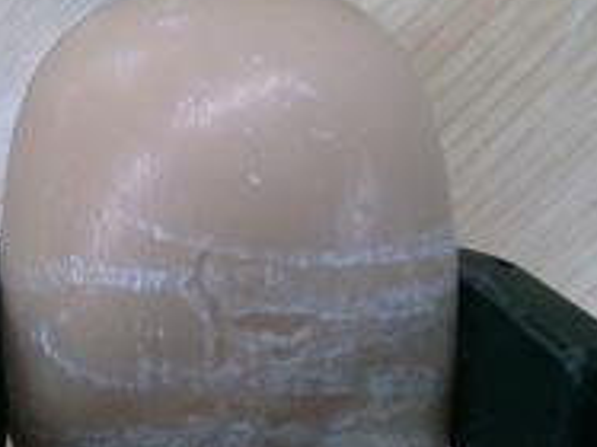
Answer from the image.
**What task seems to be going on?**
Possibly gripping or inspecting an object

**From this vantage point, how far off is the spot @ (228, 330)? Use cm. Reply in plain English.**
Roughly 6.7 cm from the viewpoint.

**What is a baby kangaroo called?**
A joey

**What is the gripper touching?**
It seems to be touching a smooth, rounded beige object with whitish streaks, which sits between dark parts at the edges.

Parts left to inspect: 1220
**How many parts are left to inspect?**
There are 1220 parts left to inspect.

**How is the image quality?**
The image is low-resolution and a bit soft, with glare in places.

